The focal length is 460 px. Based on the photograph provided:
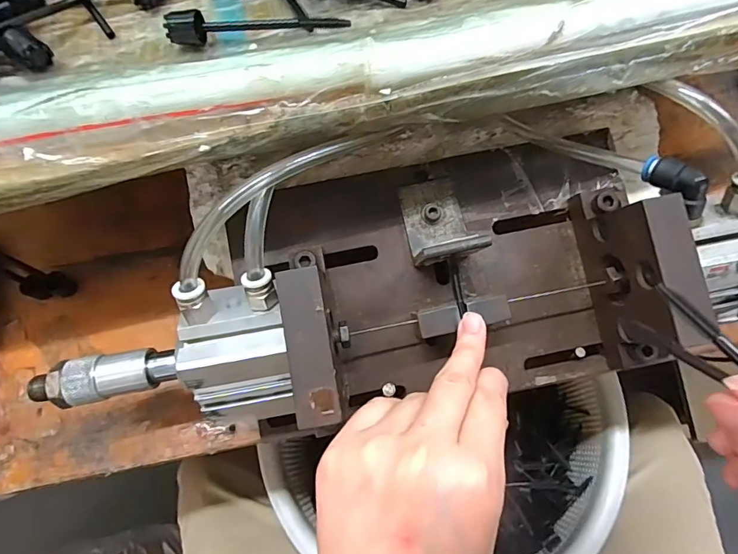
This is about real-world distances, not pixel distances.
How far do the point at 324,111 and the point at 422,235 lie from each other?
102 mm

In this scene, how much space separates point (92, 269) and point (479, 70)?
0.30m

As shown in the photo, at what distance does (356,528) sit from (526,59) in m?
0.21

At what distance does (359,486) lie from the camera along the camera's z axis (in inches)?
6.79

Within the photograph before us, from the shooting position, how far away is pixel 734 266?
21.9cm

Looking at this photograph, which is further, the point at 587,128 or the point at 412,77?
the point at 587,128

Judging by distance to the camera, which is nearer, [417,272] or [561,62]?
[561,62]

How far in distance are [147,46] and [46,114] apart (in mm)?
62

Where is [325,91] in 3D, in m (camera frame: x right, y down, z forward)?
(-0.019, -0.083, 0.199)

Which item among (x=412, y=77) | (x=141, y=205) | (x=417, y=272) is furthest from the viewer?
(x=141, y=205)

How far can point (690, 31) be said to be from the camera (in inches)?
8.12

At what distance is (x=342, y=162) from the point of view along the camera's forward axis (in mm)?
297

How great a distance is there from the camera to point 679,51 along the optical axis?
210 millimetres

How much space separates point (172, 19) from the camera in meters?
0.21

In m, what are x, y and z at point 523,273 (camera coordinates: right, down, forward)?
(0.095, -0.002, 0.279)

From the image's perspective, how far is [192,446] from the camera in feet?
0.95

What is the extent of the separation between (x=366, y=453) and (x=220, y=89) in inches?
6.32

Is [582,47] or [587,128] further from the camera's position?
[587,128]

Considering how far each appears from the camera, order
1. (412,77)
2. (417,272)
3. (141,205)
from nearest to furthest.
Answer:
(412,77) → (417,272) → (141,205)

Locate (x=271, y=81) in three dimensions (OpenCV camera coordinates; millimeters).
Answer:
(-42, -85, 193)

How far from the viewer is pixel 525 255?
0.28 metres

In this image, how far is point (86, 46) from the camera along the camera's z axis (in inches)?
8.96

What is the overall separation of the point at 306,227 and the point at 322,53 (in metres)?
0.15
